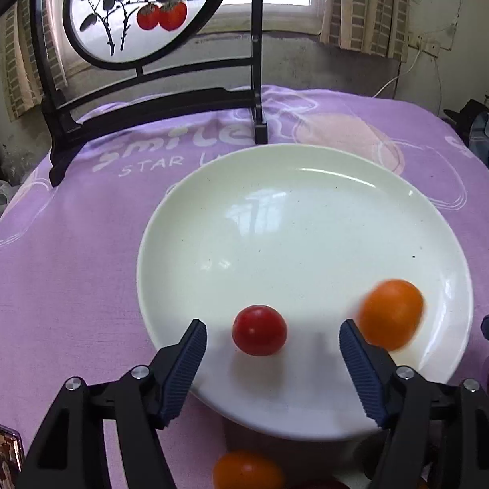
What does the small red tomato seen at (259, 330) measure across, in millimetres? 31 mm
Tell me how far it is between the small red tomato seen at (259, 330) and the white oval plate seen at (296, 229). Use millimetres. 105 mm
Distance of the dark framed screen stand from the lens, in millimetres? 294 mm
